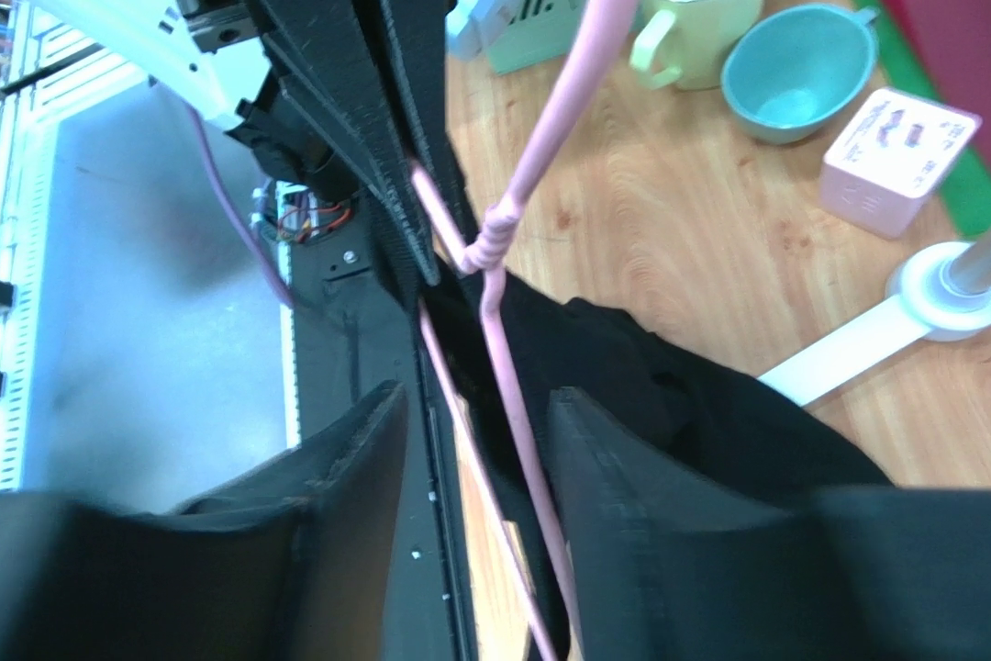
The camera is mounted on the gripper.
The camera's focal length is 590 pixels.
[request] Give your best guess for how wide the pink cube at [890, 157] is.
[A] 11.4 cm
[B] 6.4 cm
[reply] [B] 6.4 cm
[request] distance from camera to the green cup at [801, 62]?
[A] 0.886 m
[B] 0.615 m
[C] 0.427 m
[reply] [C] 0.427 m
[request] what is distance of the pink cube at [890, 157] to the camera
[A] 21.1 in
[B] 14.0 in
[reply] [B] 14.0 in
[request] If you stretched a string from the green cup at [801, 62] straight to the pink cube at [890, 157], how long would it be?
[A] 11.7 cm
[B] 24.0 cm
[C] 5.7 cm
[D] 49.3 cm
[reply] [A] 11.7 cm
